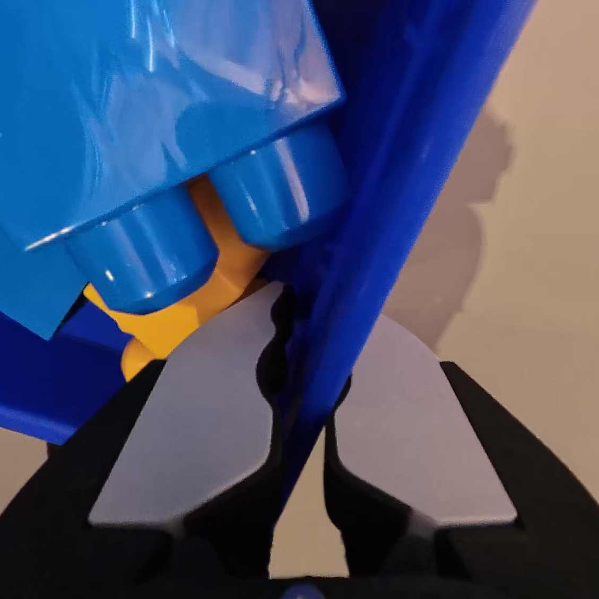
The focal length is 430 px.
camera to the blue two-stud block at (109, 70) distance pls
About 7.6 centimeters.
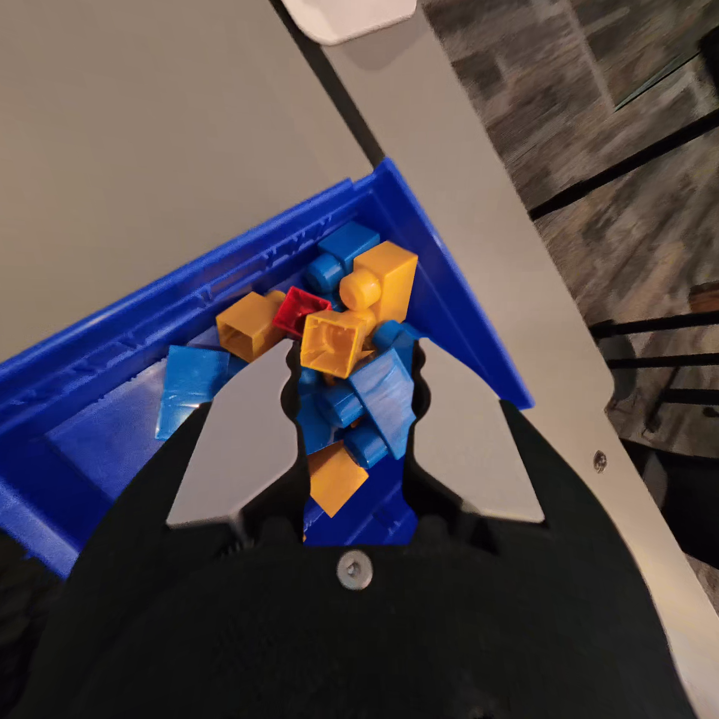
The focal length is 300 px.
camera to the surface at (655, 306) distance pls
About 190.7 centimeters.
